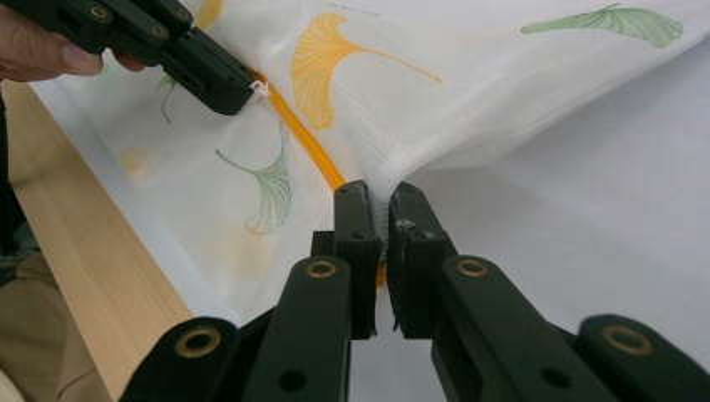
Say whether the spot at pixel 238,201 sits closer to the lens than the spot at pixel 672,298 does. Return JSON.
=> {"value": false}
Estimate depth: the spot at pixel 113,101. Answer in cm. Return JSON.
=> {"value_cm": 27.5}
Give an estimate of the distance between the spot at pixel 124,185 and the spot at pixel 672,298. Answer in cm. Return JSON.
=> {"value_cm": 29.9}
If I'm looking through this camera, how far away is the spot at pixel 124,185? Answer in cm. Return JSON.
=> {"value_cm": 25.0}
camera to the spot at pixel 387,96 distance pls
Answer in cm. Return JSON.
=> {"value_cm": 13.3}
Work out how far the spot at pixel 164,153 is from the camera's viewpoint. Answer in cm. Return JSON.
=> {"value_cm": 23.9}
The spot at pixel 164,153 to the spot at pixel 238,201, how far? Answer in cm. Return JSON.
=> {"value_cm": 8.2}
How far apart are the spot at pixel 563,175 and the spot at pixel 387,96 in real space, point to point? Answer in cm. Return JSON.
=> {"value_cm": 8.4}
